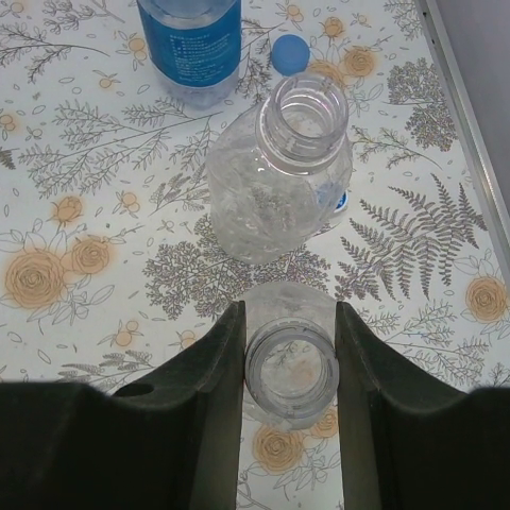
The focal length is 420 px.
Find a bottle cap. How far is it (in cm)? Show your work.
Location: (289, 50)
Edges: (271, 55), (309, 55)
Span in pixels = 309 - 271 = 38 px
Actual span ~ 3.2 cm
Depth = focal length * actual span / span in pixels = 420 * 3.2 / 38 = 35.4 cm
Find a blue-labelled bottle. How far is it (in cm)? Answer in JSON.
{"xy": [192, 36], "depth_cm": 24.5}
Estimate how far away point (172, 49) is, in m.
0.256
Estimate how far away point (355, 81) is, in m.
0.369
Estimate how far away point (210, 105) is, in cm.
33.9
